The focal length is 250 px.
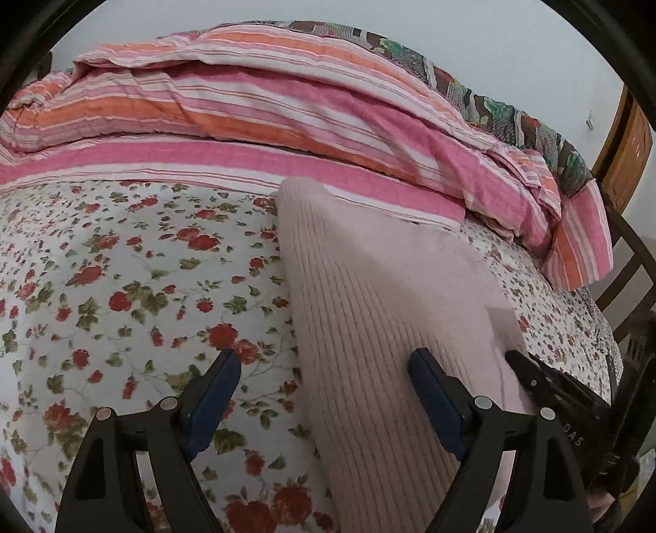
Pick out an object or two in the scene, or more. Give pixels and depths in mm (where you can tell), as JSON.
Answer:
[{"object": "patterned blanket", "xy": [513, 111]}, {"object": "pale pink ribbed knit garment", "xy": [381, 295], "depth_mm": 141}, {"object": "floral bedsheet", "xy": [123, 279], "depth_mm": 141}]

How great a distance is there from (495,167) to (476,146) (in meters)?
0.058

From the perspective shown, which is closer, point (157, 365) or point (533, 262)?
point (157, 365)

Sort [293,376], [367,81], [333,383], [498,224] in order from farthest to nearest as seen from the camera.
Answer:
[498,224] → [367,81] → [293,376] → [333,383]

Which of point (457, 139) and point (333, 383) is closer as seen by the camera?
point (333, 383)

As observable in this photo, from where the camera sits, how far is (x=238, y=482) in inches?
3.38

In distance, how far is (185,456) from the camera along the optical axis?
0.162 ft

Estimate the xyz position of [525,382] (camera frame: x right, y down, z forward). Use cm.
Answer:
(15.8, 7.6, 13.9)

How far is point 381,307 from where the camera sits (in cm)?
13.4

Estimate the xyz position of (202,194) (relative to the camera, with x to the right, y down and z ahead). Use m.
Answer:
(-0.135, -0.100, 0.243)

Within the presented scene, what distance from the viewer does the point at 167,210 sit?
0.208 metres

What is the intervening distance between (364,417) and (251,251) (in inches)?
6.22

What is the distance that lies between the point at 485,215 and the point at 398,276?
386 mm

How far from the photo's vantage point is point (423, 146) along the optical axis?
1.044 ft

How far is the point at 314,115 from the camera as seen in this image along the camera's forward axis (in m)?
0.281

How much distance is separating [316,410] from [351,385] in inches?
0.86

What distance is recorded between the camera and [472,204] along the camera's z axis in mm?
390

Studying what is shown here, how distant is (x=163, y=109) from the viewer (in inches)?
9.12
